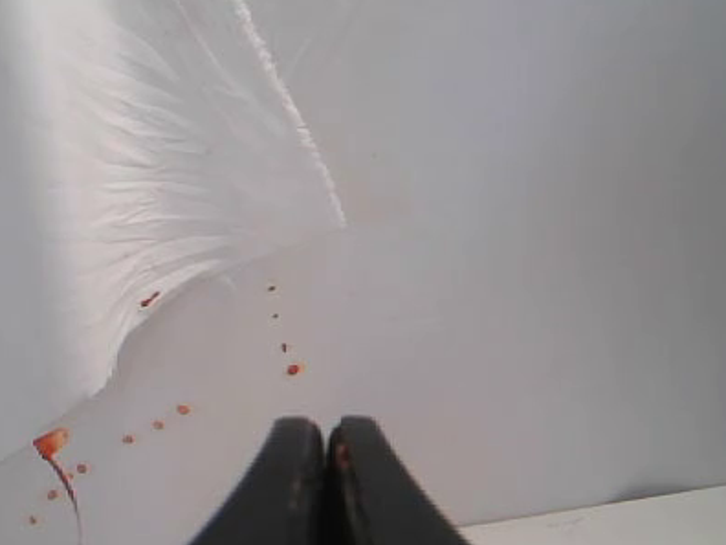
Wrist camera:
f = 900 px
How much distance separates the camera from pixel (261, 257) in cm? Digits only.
61.6

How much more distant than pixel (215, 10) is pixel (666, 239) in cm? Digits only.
8.5

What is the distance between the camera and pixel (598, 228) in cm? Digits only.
63.1

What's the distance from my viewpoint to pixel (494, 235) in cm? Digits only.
62.7

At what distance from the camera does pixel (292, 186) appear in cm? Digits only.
58.9

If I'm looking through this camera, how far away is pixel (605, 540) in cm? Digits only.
64.6

